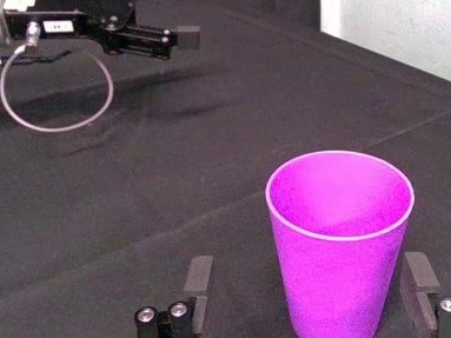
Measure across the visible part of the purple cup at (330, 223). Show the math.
Actual size ≈ 9.4 cm
Edge pixels: (298, 337), (352, 152)
Size in pixels = √((352 - 298)² + (337 - 152)²) = 193 px
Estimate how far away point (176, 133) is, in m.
0.42
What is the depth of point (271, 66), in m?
0.57
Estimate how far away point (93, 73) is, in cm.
55.7
